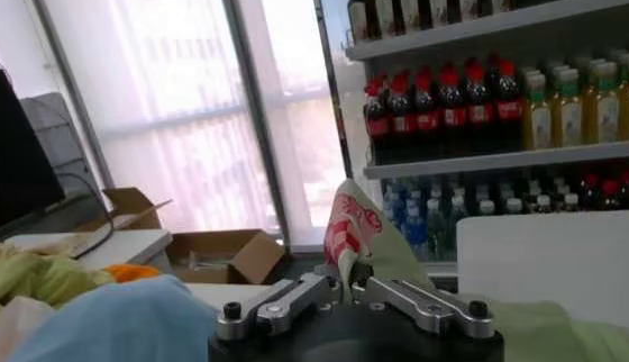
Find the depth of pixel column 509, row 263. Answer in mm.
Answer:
441mm.
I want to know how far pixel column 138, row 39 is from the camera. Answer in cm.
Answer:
Depth: 206.8cm.
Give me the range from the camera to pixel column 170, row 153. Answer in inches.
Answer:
Somewhere near 89.4in.
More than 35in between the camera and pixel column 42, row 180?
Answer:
yes
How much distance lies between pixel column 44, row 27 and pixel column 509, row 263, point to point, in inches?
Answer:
My estimate is 110.0in.
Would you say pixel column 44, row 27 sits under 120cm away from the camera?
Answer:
no
